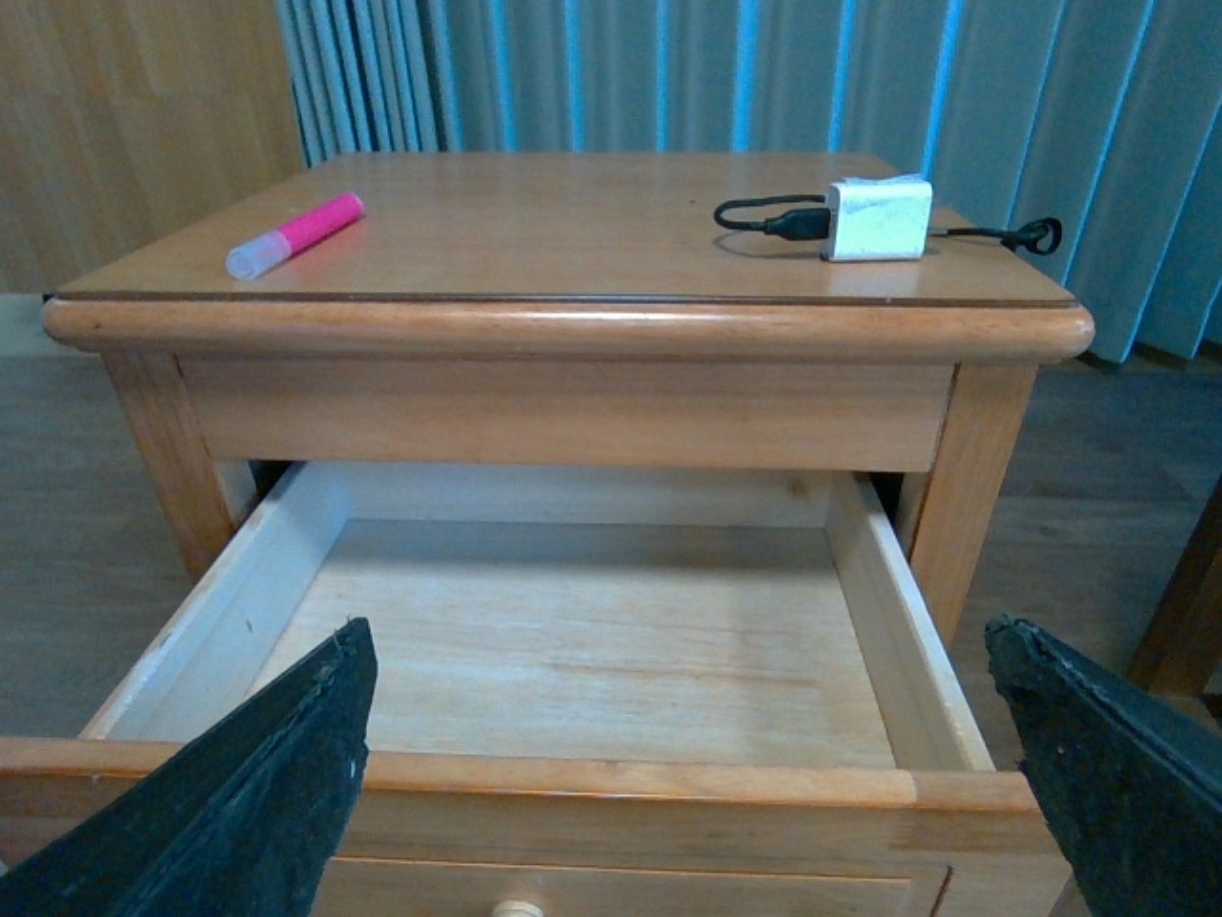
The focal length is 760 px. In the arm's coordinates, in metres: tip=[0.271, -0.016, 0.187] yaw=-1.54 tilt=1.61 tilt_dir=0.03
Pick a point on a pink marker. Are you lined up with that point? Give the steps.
Pink marker: pixel (293, 234)
Going straight down, the gripper lands: below the picture
Offset right in the picture ~ -0.179 m
Offset up in the picture ~ 0.334 m
Picture right, in the arm's axes = (cos(yaw), sin(yaw)) = (cos(-1.54), sin(-1.54)) = (0.031, -1.000)
Picture up, in the arm's axes = (-sin(yaw), cos(yaw)) = (1.000, 0.031)
Move = offset right * picture right + offset up * picture up = -0.179 * (0.031, -1.000) + 0.334 * (1.000, 0.031) = (0.328, 0.189) m
New position = tip + move = (0.271, -0.016) + (0.328, 0.189) = (0.599, 0.173) m
Length of the move = sqrt(0.328**2 + 0.189**2) = 0.379 m
Lined up (within 0.02 m)? 0.379 >= 0.02, so no
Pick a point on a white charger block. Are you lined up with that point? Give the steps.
White charger block: pixel (877, 216)
Going straight down, the gripper lands: below the picture
Offset right in the picture ~ 0.122 m
Offset up in the picture ~ 0.310 m
Picture right, in the arm's axes = (cos(yaw), sin(yaw)) = (cos(-1.54), sin(-1.54)) = (0.031, -1.000)
Picture up, in the arm's axes = (-sin(yaw), cos(yaw)) = (1.000, 0.031)
Move = offset right * picture right + offset up * picture up = 0.122 * (0.031, -1.000) + 0.310 * (1.000, 0.031) = (0.314, -0.112) m
New position = tip + move = (0.271, -0.016) + (0.314, -0.112) = (0.585, -0.128) m
Length of the move = sqrt(0.314**2 + (-0.112)**2) = 0.333 m
Lined up (within 0.02 m)? 0.333 >= 0.02, so no
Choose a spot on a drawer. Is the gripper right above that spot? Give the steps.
Drawer: pixel (888, 610)
Going straight down, the gripper lands: below the picture
Offset right in the picture ~ 0.126 m
Offset up in the picture ~ 0.226 m
Picture right, in the arm's axes = (cos(yaw), sin(yaw)) = (cos(-1.54), sin(-1.54)) = (0.031, -1.000)
Picture up, in the arm's axes = (-sin(yaw), cos(yaw)) = (1.000, 0.031)
Move = offset right * picture right + offset up * picture up = 0.126 * (0.031, -1.000) + 0.226 * (1.000, 0.031) = (0.230, -0.119) m
New position = tip + move = (0.271, -0.016) + (0.230, -0.119) = (0.501, -0.135) m
Length of the move = sqrt(0.230**2 + (-0.119)**2) = 0.259 m
Lined up (within 0.02 m)? 0.259 >= 0.02, so no
